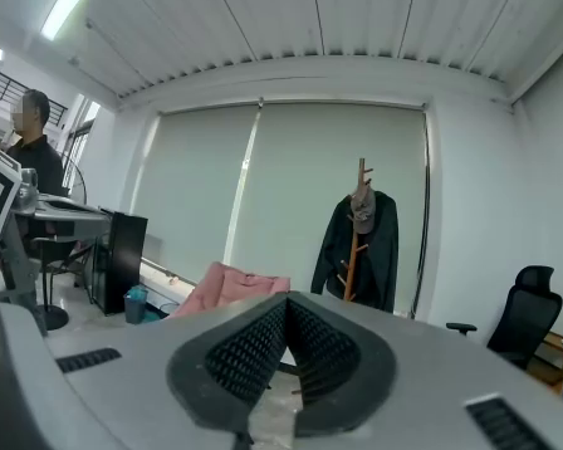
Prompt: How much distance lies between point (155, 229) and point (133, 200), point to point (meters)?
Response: Roughly 0.75 m in a straight line.

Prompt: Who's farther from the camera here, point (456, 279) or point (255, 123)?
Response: Point (255, 123) sits farther back.

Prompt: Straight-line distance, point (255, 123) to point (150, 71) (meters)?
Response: Estimated: 1.91 m.

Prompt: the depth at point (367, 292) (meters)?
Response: I'd say 1.03 m.

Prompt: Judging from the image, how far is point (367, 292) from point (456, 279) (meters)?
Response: Around 0.87 m, point to point.

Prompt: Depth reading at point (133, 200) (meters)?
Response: Depth: 2.49 m.

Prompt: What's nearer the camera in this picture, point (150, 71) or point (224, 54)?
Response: Point (224, 54) is closer.

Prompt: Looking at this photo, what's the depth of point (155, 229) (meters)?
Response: Approximately 2.28 m.

